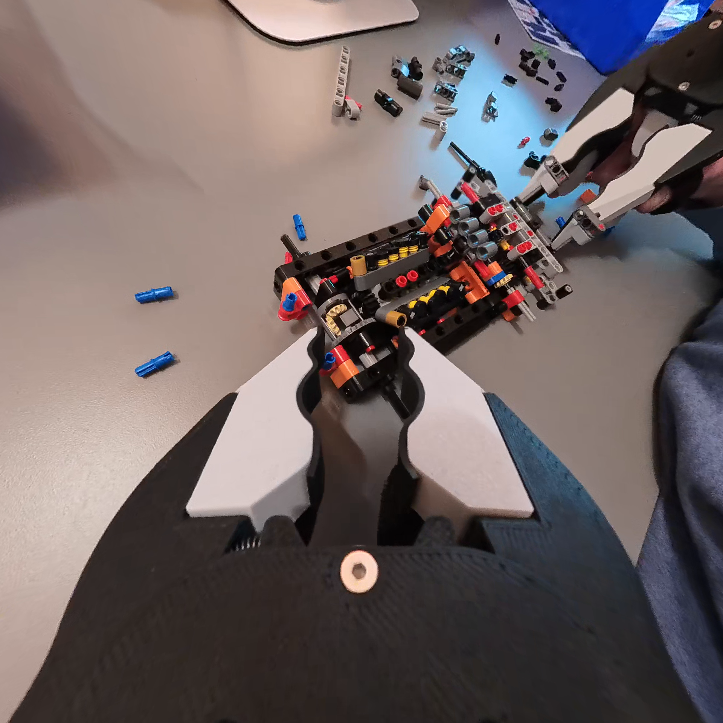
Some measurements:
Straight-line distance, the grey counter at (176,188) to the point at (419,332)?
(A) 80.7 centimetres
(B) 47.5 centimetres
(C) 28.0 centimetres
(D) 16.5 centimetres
(D) 16.5 centimetres
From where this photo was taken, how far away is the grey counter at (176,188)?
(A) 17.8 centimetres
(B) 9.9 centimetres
(A) 17.8 centimetres
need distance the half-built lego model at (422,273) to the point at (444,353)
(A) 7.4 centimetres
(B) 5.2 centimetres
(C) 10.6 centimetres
(B) 5.2 centimetres
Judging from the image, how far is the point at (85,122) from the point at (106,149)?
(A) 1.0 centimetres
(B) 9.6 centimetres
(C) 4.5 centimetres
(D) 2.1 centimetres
(D) 2.1 centimetres
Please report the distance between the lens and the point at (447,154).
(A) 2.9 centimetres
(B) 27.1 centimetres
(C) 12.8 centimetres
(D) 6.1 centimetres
(B) 27.1 centimetres
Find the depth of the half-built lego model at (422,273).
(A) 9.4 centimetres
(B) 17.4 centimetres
(B) 17.4 centimetres
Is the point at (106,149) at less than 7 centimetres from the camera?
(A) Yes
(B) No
(B) No
